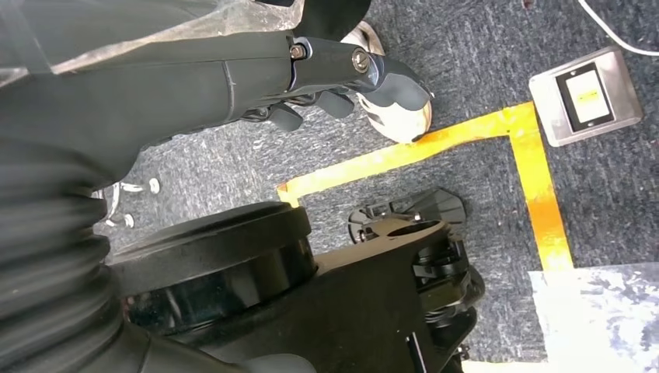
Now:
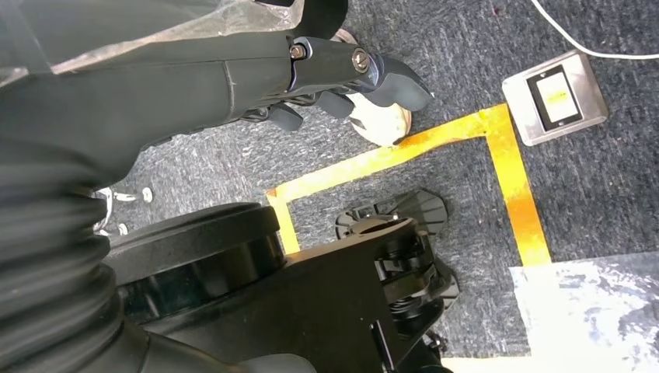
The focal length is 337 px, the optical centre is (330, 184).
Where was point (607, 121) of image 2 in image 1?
[640, 123]
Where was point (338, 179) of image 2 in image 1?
[352, 175]
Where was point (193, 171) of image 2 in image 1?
[202, 163]
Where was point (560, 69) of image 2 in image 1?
[592, 67]
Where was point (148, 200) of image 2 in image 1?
[155, 191]
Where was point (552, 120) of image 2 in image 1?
[581, 120]
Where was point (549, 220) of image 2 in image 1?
[573, 224]
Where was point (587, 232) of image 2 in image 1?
[613, 238]
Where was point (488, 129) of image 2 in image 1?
[512, 128]
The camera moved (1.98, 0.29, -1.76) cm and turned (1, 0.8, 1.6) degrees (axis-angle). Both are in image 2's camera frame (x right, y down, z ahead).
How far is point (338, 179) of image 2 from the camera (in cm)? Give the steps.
Same point in image 1: (352, 175)
Lens distortion: small
With the camera's turn undone = (352, 175) rotated by (-1, -0.8, -1.6) degrees = (347, 180)
Disparity in x = 347 − 338 = 9 px, too small to triangulate
Estimated depth ≈ 75.4 cm
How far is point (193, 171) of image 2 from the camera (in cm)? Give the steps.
Same point in image 1: (202, 163)
Lens distortion: small
With the camera's turn undone = (202, 163) rotated by (-1, -0.8, -1.6) degrees = (196, 172)
Disparity in x = 196 − 193 = 3 px, too small to triangulate
Estimated depth ≈ 97.1 cm
